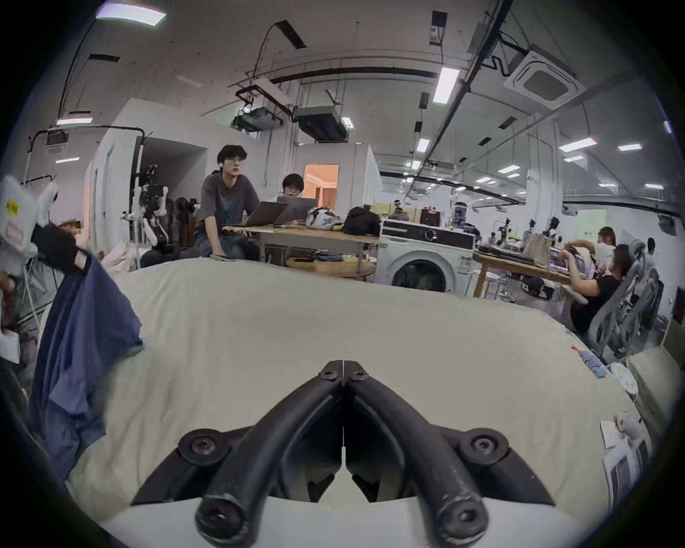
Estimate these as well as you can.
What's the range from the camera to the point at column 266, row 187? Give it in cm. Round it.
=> 548 centimeters
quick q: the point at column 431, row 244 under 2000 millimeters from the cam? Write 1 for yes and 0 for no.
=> 1
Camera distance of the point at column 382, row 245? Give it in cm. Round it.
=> 118 centimeters
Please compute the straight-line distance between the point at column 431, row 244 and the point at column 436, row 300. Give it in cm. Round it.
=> 45 centimeters
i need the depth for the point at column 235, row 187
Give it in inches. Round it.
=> 51 inches
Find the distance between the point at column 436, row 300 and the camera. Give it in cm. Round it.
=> 78 centimeters
